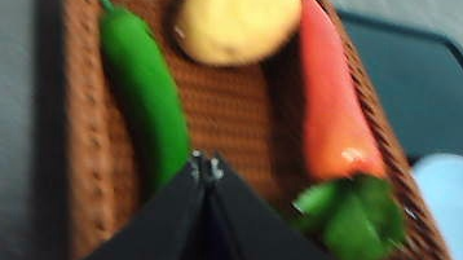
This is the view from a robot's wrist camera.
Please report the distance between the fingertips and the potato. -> Roughly 219 millimeters.
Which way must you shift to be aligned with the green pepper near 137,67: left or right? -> I'm going with left.
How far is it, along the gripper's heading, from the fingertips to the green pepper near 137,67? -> Estimated 167 millimeters.
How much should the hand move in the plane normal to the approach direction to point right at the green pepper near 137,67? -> Move 35 millimeters to the left and 41 millimeters down.
